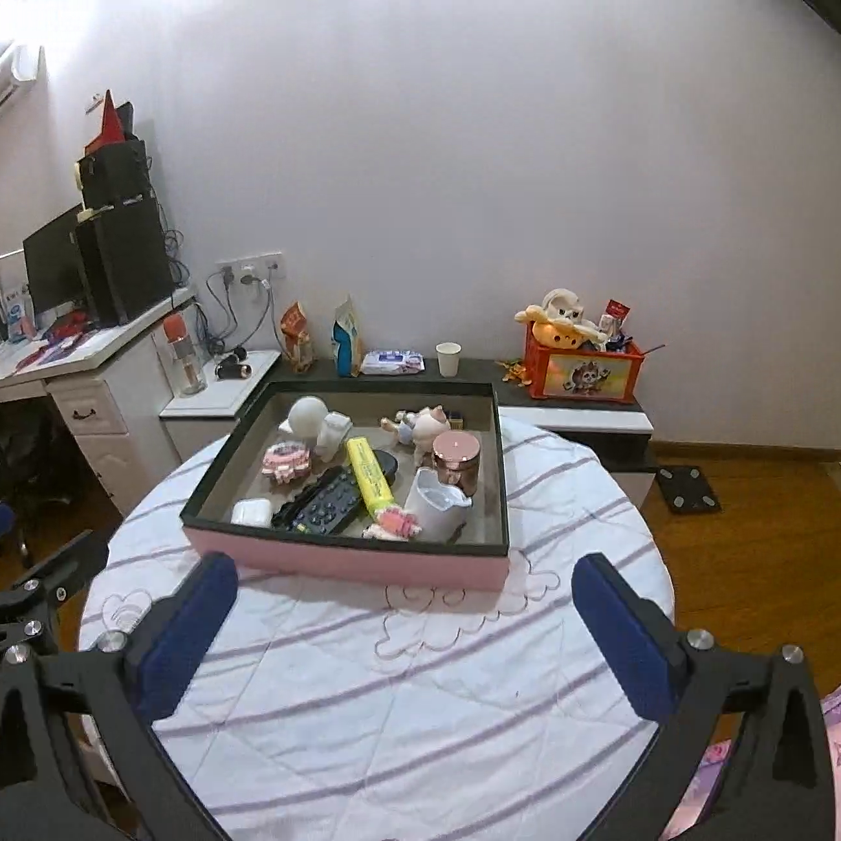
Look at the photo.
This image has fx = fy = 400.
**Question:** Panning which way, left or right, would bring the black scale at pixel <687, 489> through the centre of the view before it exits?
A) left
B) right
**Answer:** B

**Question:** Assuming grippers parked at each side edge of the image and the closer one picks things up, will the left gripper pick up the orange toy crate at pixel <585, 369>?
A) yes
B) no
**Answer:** B

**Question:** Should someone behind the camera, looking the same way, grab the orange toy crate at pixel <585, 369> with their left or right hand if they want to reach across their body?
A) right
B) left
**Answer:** B

